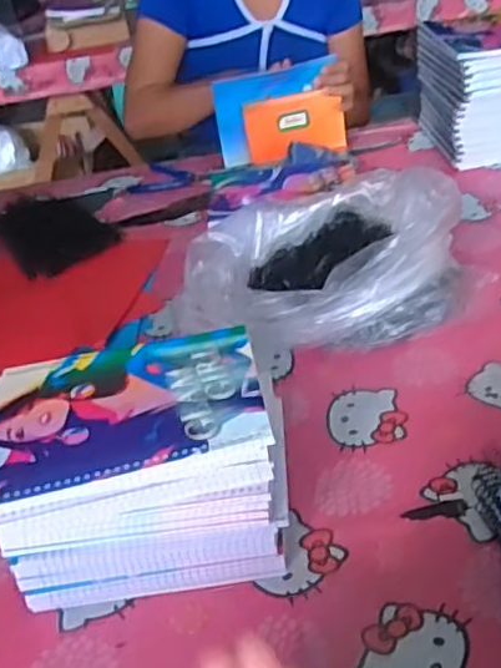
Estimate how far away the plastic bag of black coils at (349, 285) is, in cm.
84.4
